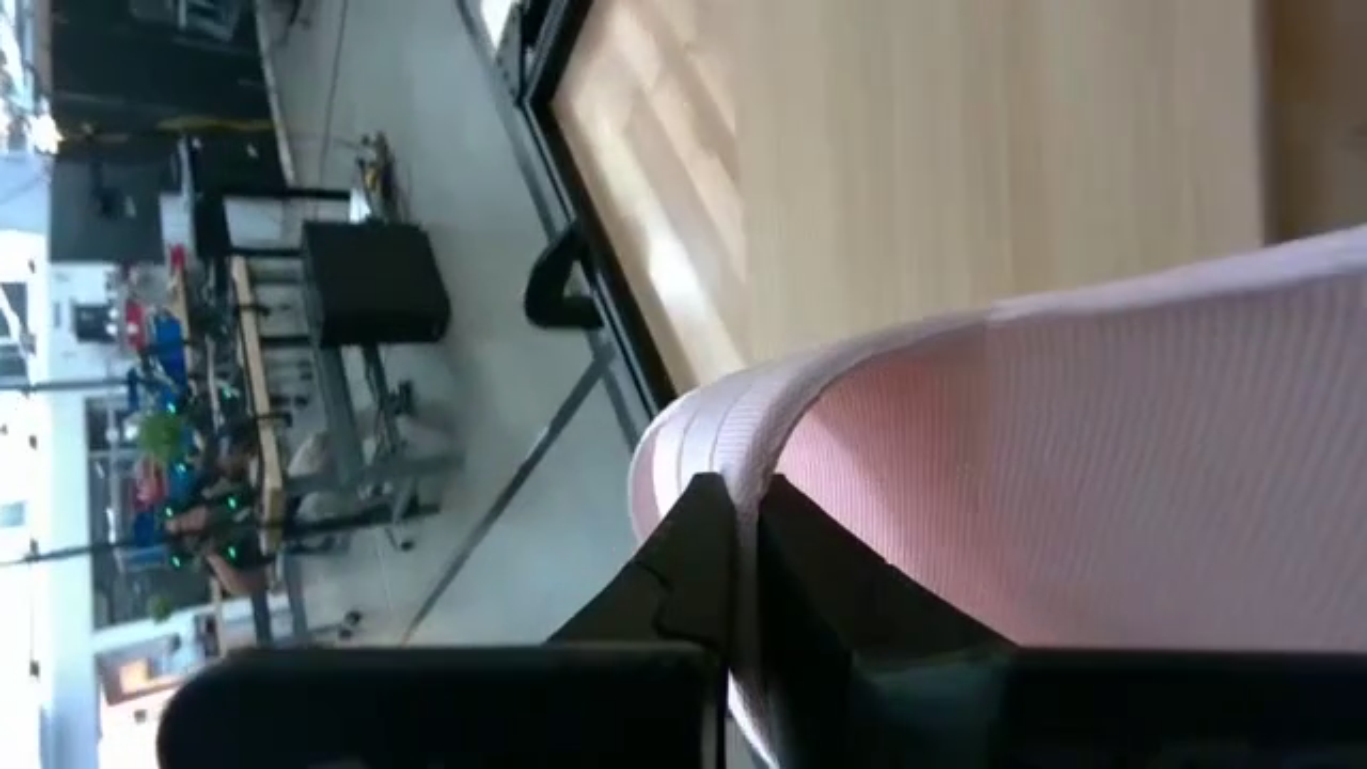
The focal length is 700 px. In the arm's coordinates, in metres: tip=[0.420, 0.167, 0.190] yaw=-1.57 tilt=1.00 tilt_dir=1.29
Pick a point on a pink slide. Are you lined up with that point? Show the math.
Pink slide: at (1083, 449)
Where the gripper would land if it went straight down: (918, 475)
Offset right in the picture ≈ 0.020 m
Offset up in the picture ≈ 0.006 m
Picture right, in the arm's axes = (cos(yaw), sin(yaw)) = (cos(-1.57), sin(-1.57)) = (0.001, -1.000)
Picture up, in the arm's axes = (-sin(yaw), cos(yaw)) = (1.000, 0.001)
Move = offset right · picture right + offset up · picture up = 0.020 · (0.001, -1.000) + 0.006 · (1.000, 0.001) = (0.006, -0.020) m
Goal = tip + move = (0.420, 0.167) + (0.006, -0.020) = (0.426, 0.147) m
Length of the move = √(0.006² + (-0.020)²) = 0.021 m
Lined up (within 0.02 m)? 0.021 ≥ 0.02, so no
